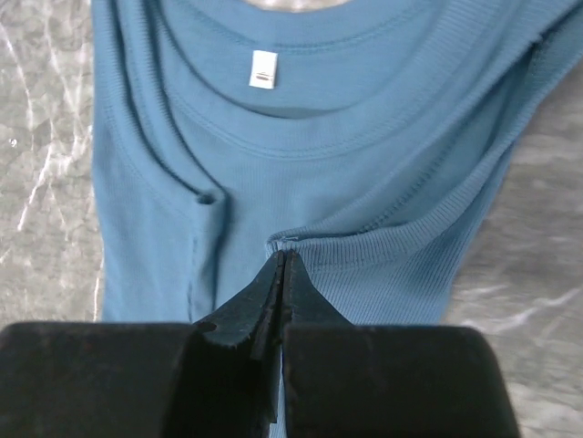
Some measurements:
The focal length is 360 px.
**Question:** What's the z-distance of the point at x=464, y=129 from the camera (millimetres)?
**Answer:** Around 150 millimetres

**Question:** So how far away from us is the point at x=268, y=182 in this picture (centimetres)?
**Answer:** Around 18.3 centimetres

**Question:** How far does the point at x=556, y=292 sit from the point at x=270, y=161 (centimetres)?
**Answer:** Around 14.4 centimetres

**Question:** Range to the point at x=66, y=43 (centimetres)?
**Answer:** Around 20.9 centimetres

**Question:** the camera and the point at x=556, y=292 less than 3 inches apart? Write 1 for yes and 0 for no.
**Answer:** 0

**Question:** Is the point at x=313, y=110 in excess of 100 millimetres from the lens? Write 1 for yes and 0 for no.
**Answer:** 1

